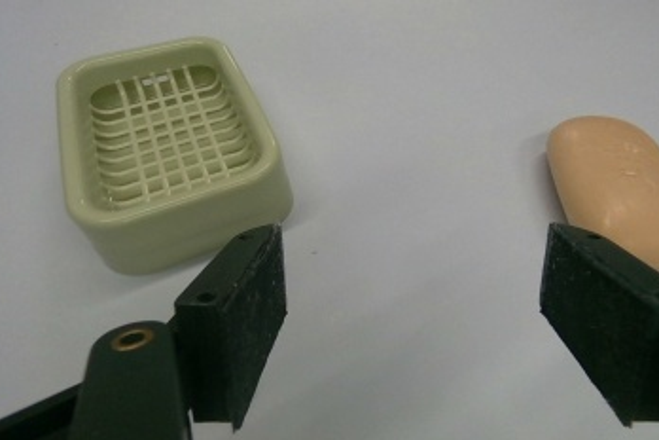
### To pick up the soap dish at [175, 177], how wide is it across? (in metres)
0.084 m

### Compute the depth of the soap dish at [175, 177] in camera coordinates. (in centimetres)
18.7 cm

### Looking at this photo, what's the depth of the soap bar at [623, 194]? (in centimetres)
17.6 cm

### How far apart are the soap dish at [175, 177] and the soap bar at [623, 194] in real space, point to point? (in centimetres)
19.9 cm

